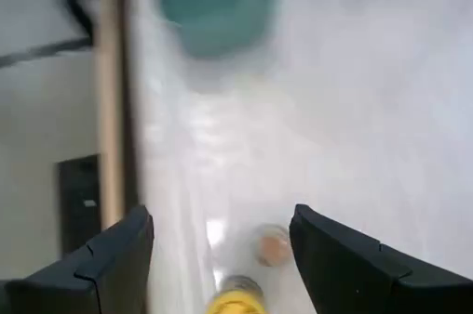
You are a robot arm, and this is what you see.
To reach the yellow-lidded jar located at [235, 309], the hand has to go right.
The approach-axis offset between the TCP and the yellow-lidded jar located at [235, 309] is 7.6cm.
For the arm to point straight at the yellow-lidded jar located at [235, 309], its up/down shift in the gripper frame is 11.7cm down.
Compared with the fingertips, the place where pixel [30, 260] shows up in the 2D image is lower.
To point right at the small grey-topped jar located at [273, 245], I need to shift 6.3cm right and 10.4cm down.
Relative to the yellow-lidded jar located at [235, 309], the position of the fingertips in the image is higher.
